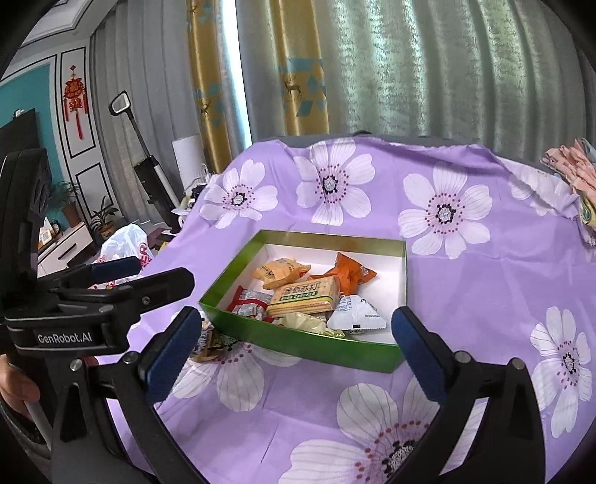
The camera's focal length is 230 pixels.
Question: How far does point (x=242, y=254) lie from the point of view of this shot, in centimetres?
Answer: 38.7 cm

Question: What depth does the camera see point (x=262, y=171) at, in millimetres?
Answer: 647 mm

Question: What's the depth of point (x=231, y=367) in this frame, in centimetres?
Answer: 27.3 cm

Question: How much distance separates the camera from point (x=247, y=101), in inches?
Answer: 35.7 in

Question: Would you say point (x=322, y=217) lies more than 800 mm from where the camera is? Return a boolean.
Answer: false

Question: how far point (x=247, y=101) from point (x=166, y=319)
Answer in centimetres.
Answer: 98.1 cm

